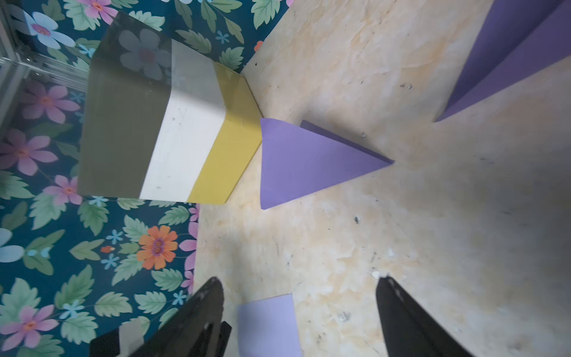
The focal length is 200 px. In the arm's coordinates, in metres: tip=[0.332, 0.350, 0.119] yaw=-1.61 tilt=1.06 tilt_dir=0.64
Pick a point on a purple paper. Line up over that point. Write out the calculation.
Purple paper: pixel (308, 161)
Where the gripper would land: (394, 267)
Gap right in the picture ≈ -0.059 m
Gap up in the picture ≈ 0.093 m
Picture right, in the arm's axes = (cos(yaw), sin(yaw)) = (cos(-1.61), sin(-1.61)) = (-0.039, -0.999)
Picture up, in the arm's axes = (-sin(yaw), cos(yaw)) = (0.999, -0.039)
Move = gap right * picture right + gap up * picture up = -0.059 * (-0.039, -0.999) + 0.093 * (0.999, -0.039) = (0.095, 0.055) m
New position = tip + move = (0.332, 0.350) + (0.095, 0.055) = (0.427, 0.405) m
Length of the move = sqrt(0.095^2 + 0.055^2) = 0.110 m
Already lined up (within 0.02 m)? 0.110 >= 0.02, so no
